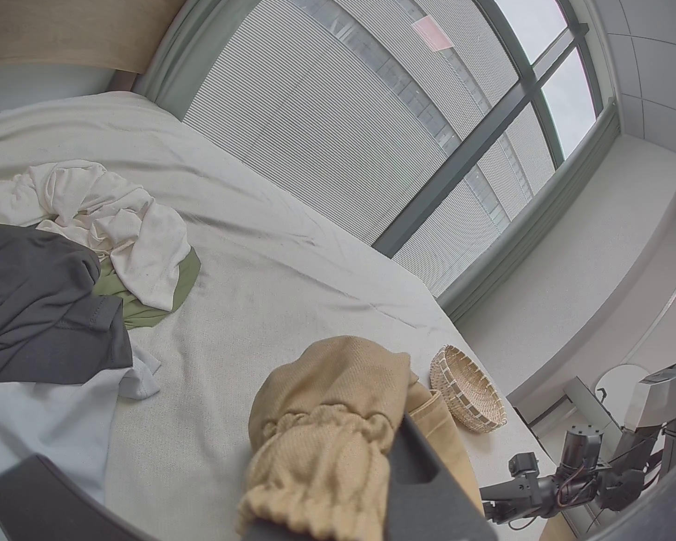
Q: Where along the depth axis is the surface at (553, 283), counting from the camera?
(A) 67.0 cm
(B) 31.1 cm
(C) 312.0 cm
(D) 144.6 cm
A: D
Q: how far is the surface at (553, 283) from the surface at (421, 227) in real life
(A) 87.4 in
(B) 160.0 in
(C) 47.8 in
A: C
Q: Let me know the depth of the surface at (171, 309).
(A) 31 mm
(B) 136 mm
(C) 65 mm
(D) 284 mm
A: D
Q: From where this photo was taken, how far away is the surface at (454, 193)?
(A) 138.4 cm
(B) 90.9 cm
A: A
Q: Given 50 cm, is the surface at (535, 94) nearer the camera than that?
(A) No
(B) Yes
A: A
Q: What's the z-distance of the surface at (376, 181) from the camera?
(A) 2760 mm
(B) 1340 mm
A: B
